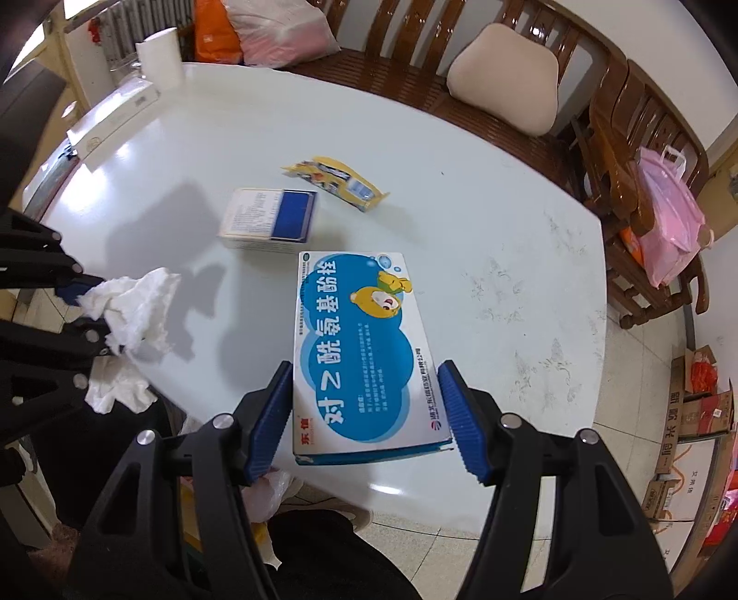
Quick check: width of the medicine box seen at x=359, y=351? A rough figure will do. 6 centimetres.
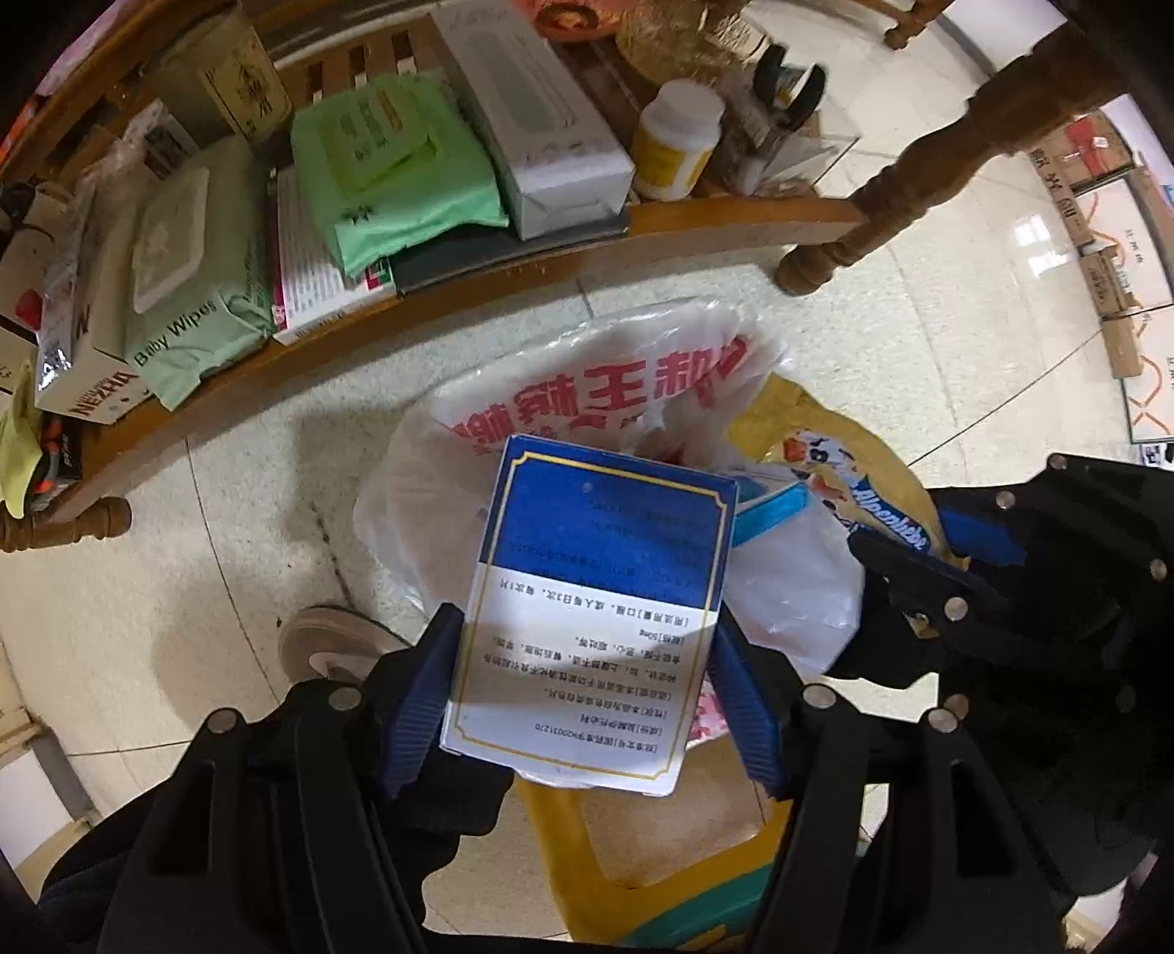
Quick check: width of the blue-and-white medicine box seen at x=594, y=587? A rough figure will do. 6 centimetres.
